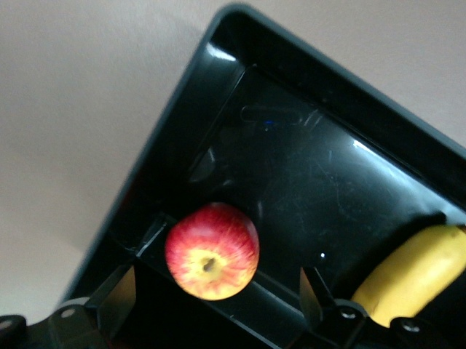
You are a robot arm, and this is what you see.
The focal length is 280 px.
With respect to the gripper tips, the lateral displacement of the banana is 0.150 metres right.
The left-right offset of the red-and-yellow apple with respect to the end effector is 0.006 metres left.
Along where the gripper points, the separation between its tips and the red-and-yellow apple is 0.039 metres.
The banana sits 0.216 metres from the camera.
